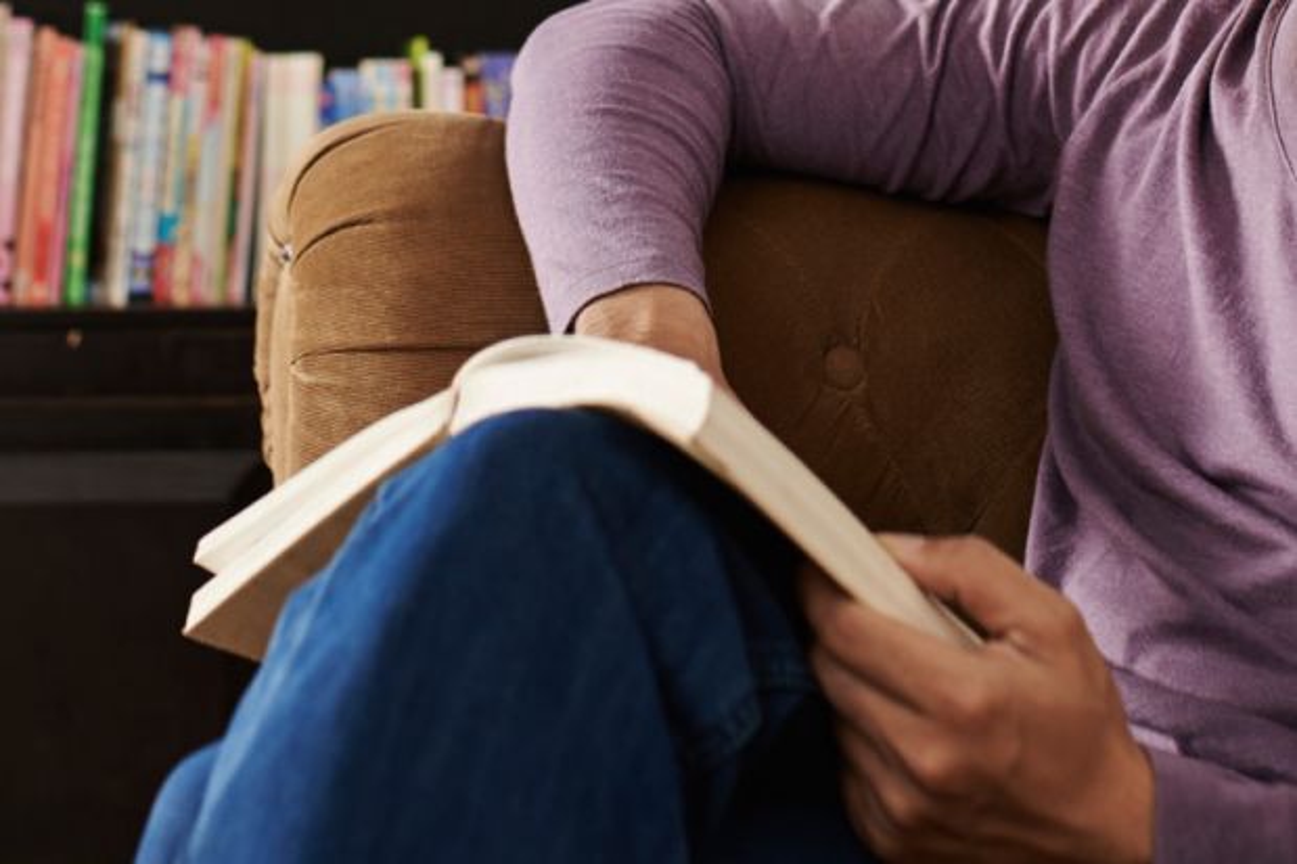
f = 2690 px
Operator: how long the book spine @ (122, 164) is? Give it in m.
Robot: approx. 0.20 m
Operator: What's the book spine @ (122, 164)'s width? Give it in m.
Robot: approx. 0.02 m
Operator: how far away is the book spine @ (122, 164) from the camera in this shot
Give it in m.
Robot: approx. 1.93 m
